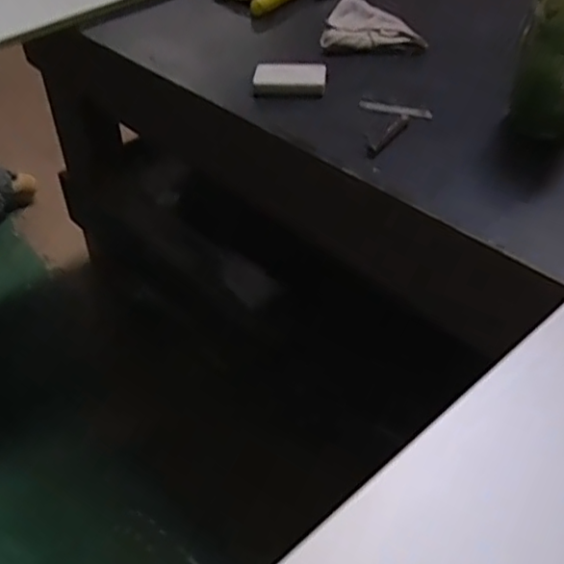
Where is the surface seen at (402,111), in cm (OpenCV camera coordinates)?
(16.6, -23.6, 91.5)

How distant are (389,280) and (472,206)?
0.146m

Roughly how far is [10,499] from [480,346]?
100.0cm

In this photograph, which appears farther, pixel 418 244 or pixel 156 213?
pixel 156 213

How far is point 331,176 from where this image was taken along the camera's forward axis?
2.765ft

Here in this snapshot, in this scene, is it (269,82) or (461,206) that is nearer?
(461,206)

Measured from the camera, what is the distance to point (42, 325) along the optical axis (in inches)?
62.95

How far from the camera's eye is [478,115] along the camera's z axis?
89.1 centimetres

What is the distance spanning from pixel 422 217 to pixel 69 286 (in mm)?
1302

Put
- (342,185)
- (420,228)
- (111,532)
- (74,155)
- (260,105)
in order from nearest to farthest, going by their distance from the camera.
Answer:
(420,228) < (342,185) < (260,105) < (111,532) < (74,155)

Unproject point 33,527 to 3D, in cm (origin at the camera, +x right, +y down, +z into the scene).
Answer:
(-49.1, 48.5, 129.2)

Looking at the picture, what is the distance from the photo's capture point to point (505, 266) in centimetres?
69.5

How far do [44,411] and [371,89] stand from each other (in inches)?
44.75

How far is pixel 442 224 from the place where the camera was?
2.367 feet

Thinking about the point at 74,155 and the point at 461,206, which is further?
the point at 74,155

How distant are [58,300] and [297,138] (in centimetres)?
114.0

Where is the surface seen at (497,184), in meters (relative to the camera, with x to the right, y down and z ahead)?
(0.266, -0.122, 0.831)

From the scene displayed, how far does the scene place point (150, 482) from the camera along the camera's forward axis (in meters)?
1.351

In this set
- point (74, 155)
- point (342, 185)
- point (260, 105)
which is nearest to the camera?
point (342, 185)

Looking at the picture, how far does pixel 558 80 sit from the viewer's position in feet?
2.643

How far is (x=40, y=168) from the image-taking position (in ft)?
7.310

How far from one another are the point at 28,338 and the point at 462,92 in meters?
1.186

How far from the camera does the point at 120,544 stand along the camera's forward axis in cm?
126.0
